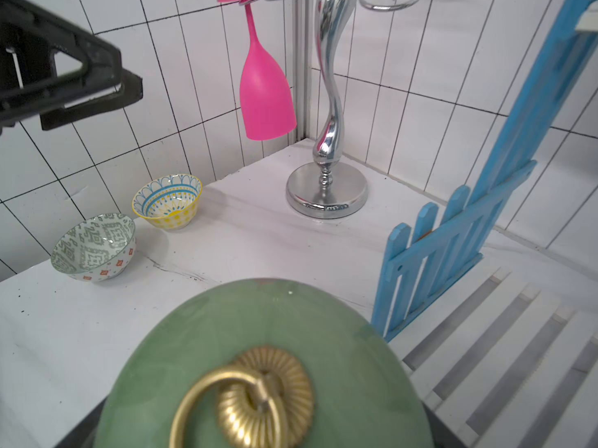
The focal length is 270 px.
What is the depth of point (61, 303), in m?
0.408
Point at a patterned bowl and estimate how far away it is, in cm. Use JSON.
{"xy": [92, 252], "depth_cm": 45.4}
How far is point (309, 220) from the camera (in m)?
0.486
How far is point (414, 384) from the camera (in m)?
0.279
